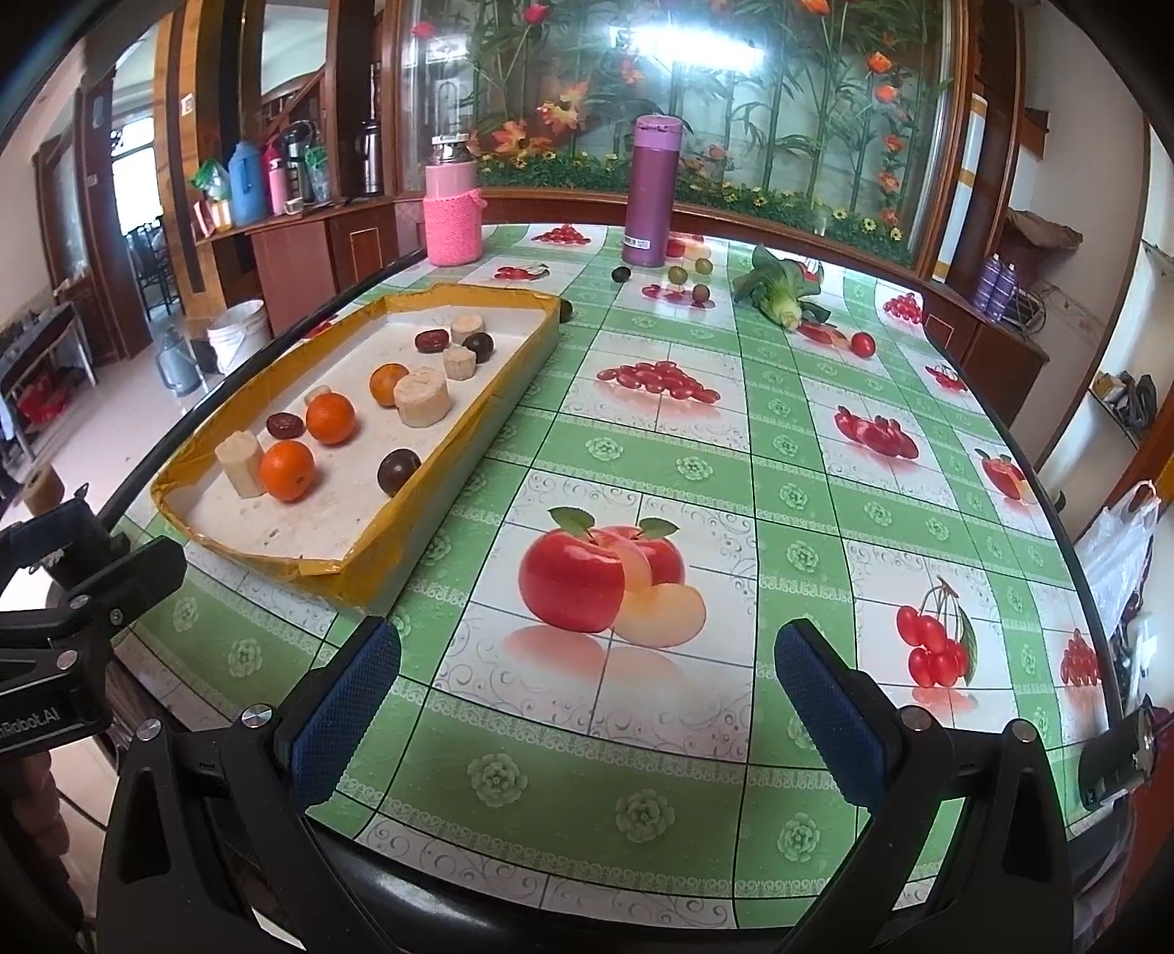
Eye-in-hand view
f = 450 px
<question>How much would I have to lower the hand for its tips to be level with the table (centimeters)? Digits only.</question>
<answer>6.4</answer>
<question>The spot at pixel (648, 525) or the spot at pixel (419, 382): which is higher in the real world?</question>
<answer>spot at pixel (419, 382)</answer>
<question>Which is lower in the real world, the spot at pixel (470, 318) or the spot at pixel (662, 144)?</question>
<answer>spot at pixel (470, 318)</answer>
